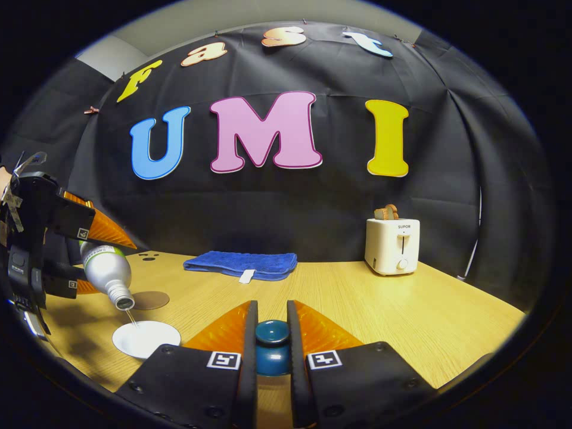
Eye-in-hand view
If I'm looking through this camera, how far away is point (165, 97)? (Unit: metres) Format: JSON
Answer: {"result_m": 0.564}
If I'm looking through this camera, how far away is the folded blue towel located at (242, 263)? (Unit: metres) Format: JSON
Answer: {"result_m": 0.607}
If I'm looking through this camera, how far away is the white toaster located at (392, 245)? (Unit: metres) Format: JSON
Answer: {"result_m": 0.440}
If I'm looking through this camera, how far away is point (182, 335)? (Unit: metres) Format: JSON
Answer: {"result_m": 0.200}
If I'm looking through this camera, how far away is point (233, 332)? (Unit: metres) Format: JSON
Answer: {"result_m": 0.090}
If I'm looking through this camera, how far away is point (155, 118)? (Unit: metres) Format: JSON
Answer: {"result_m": 0.583}
